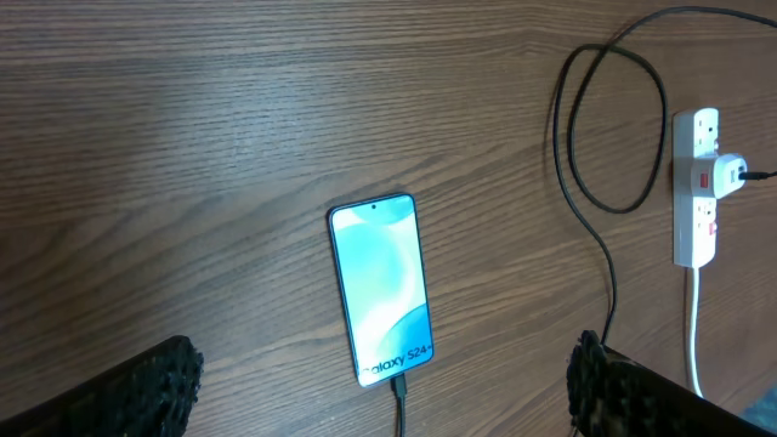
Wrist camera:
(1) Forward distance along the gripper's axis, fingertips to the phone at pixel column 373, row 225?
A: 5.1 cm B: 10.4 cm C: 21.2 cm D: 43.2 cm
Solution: C
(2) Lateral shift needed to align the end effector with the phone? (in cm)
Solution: 1.3 cm to the left.
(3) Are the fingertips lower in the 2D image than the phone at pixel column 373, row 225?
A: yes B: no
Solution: A
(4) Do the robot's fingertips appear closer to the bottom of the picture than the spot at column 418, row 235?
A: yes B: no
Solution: A
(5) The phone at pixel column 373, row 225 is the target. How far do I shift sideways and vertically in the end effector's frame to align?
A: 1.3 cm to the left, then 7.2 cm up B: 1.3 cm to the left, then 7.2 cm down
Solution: B
